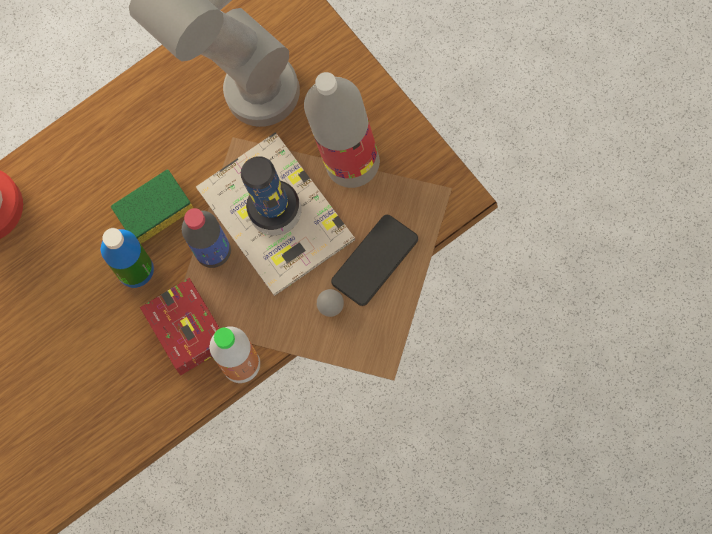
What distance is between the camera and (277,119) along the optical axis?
3114mm

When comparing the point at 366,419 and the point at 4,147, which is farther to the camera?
the point at 4,147

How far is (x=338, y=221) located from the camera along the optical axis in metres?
3.048

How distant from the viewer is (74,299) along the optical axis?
10.083 feet

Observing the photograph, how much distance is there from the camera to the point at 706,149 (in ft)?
12.727

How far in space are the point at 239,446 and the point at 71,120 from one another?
2.933 ft

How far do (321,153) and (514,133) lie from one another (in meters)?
1.037

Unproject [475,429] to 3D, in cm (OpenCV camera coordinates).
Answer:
(23.3, 31.9, 374.7)

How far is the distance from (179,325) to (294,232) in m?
0.237

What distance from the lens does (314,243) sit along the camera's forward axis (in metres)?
3.041

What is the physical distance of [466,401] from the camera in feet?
12.362

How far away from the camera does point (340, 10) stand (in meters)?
4.088

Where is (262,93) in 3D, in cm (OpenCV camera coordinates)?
(-15.0, -28.0, 307.2)

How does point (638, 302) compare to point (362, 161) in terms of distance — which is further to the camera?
point (638, 302)

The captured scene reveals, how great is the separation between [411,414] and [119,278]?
36.33 inches

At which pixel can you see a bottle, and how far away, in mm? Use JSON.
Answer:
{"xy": [126, 257], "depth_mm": 2960}

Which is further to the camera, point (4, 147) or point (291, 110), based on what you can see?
point (4, 147)

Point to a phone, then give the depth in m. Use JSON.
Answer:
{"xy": [374, 259], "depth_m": 3.020}

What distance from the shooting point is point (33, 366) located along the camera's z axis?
3.044 m
